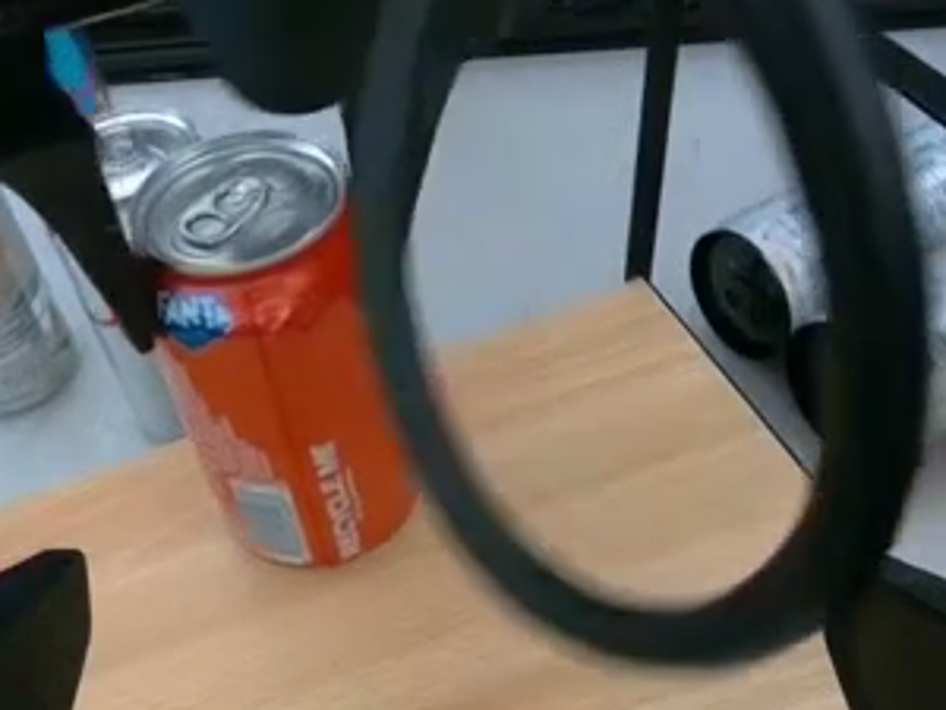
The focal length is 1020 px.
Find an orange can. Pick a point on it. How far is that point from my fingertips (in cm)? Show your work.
Where the fingertips would meet: pixel (451, 593), depth ≈ 11.0 cm
Orange can: pixel (279, 348), depth ≈ 24.3 cm
Ahead = object depth - fingertip depth = 24.3 - 11.0 = 13.3 cm
Right of the fingertips ≈ -2.9 cm
Down from the fingertips ≈ -3.5 cm
Distance = sqrt(ahead^2 + right^2 + down^2) = sqrt(13.3^2 + (-2.9)^2 + (-3.5)^2) = 14.1 cm
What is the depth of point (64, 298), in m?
0.49
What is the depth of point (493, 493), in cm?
32.8
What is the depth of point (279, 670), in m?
0.30
